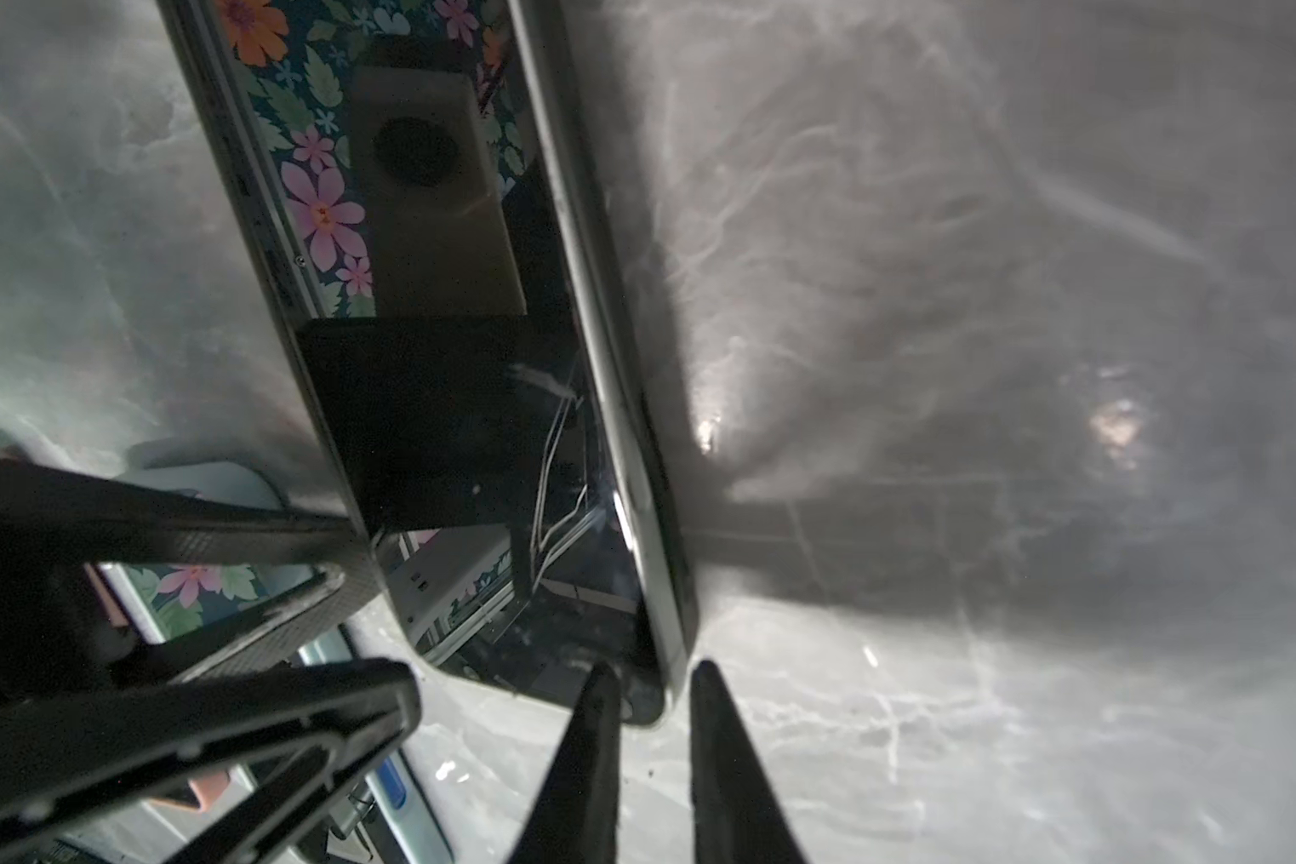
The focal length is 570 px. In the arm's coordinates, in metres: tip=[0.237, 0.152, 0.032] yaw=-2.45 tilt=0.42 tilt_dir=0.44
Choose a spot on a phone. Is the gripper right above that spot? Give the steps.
Phone: pixel (359, 3)
Spot straight below the gripper: (670, 628)
Error right in the image: about -0.055 m
Error up in the image: about 0.099 m
Image right, in the arm's axes = (cos(yaw), sin(yaw)) = (cos(-2.45), sin(-2.45)) = (-0.770, -0.638)
Image up, in the arm's axes = (-sin(yaw), cos(yaw)) = (0.638, -0.770)
Move = error right * image right + error up * image up = -0.055 * (-0.770, -0.638) + 0.099 * (0.638, -0.770) = (0.106, -0.041) m
New position = tip + move = (0.237, 0.152) + (0.106, -0.041) = (0.343, 0.111) m
Length of the move = sqrt(0.106^2 + (-0.041)^2) = 0.114 m
Lined up (within 0.02 m)? 0.114 >= 0.02, so no
